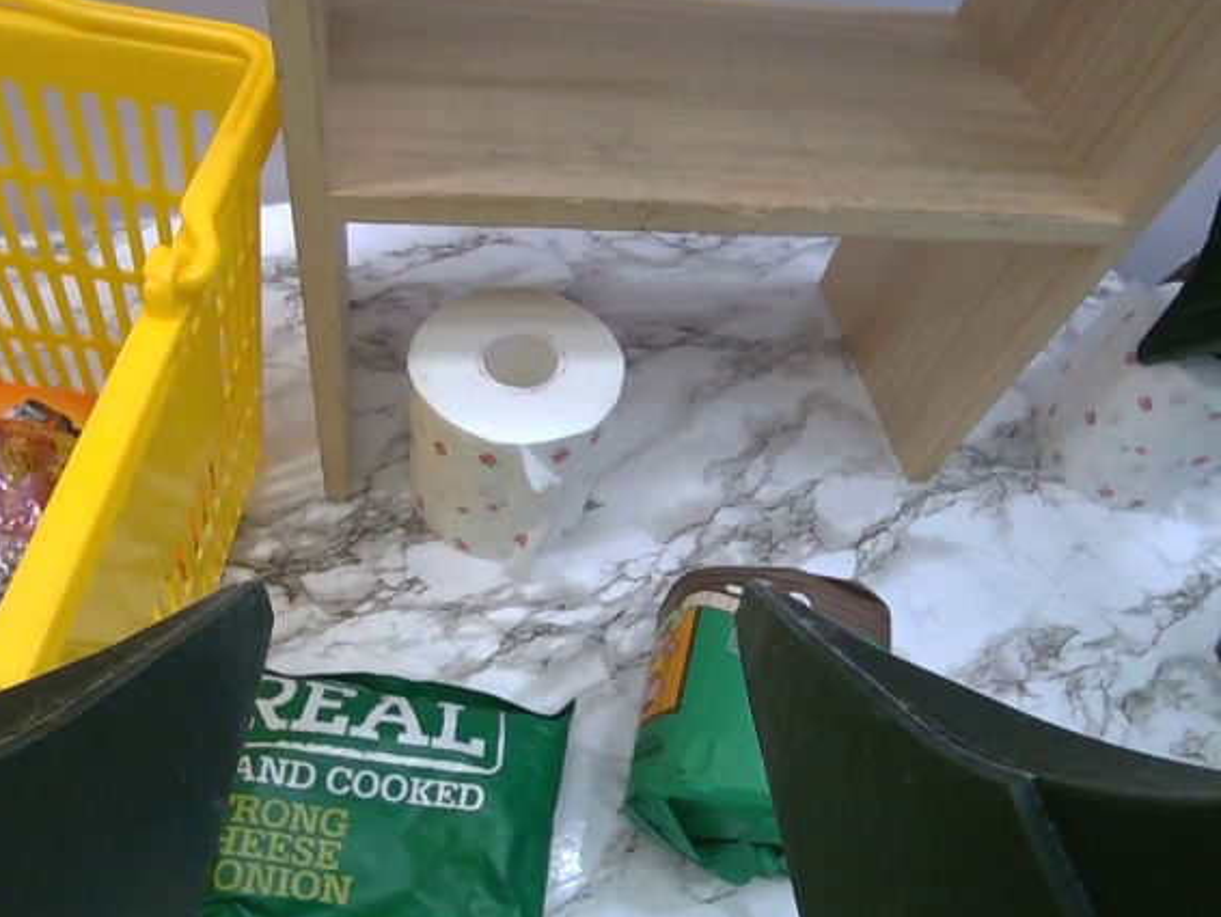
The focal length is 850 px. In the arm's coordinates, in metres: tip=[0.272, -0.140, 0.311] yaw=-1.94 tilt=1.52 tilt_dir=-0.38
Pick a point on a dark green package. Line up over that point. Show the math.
Dark green package: at (389, 818)
Where the gripper would land: (438, 908)
Offset right in the picture ≈ -0.023 m
Offset up in the picture ≈ 0.035 m
Picture right, in the arm's axes = (cos(yaw), sin(yaw)) = (cos(-1.94), sin(-1.94)) = (-0.361, -0.933)
Picture up, in the arm's axes = (-sin(yaw), cos(yaw)) = (0.933, -0.361)
Move = offset right × picture right + offset up × picture up = -0.023 × (-0.361, -0.933) + 0.035 × (0.933, -0.361) = (0.041, 0.009) m
Goal = tip + move = (0.272, -0.140) + (0.041, 0.009) = (0.313, -0.131) m
Distance to move = √(0.041² + 0.009²) = 0.042 m
Already lined up (within 0.02 m)? 0.042 ≥ 0.02, so no
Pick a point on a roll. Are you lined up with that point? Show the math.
Roll: at (518, 372)
Where the gripper would land: (438, 908)
Offset right in the picture ≈ 0.023 m
Offset up in the picture ≈ 0.245 m
Picture right, in the arm's axes = (cos(yaw), sin(yaw)) = (cos(-1.94), sin(-1.94)) = (-0.361, -0.933)
Picture up, in the arm's axes = (-sin(yaw), cos(yaw)) = (0.933, -0.361)
Move = offset right × picture right + offset up × picture up = 0.023 × (-0.361, -0.933) + 0.245 × (0.933, -0.361) = (0.220, -0.110) m
Goal = tip + move = (0.272, -0.140) + (0.220, -0.110) = (0.492, -0.250) m
Distance to move = √(0.220² + (-0.110)²) = 0.246 m
Lined up (within 0.02 m)? 0.246 ≥ 0.02, so no
